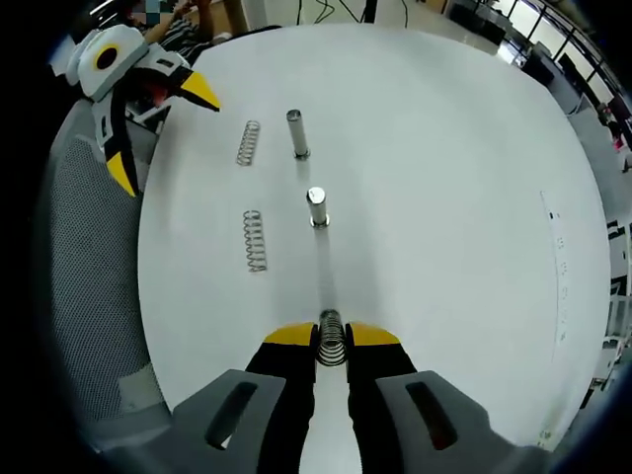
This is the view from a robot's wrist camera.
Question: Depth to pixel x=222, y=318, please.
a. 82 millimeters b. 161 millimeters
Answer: b

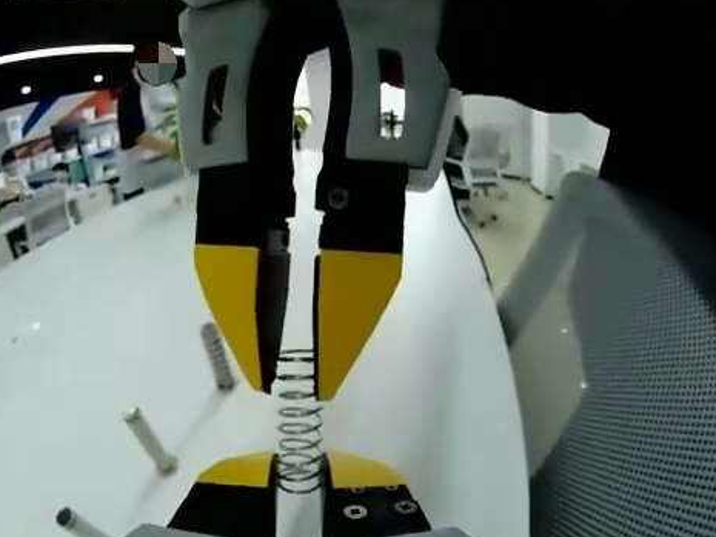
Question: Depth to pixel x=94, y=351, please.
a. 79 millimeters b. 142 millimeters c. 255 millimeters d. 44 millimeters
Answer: c

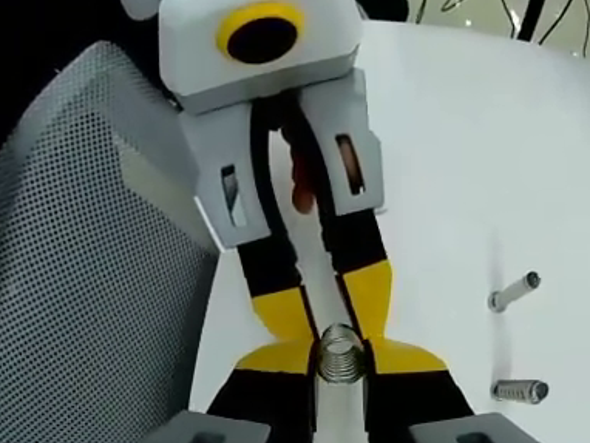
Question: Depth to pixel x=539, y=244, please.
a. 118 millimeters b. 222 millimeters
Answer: b

